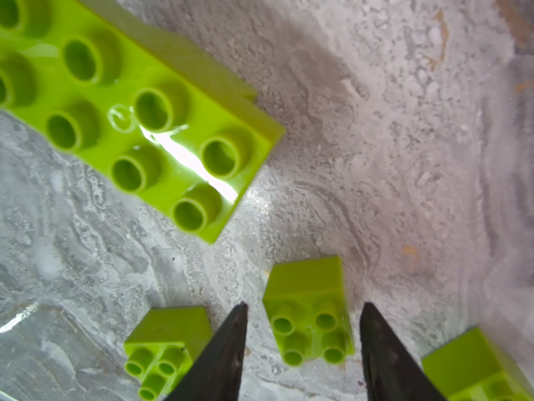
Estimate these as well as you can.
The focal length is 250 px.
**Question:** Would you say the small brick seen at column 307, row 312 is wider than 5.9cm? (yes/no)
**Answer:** No

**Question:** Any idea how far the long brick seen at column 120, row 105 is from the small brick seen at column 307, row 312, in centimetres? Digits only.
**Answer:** 8.6

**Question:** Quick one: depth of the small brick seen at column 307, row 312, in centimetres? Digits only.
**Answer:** 9.5

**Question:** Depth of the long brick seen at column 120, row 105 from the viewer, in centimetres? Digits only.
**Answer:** 5.5

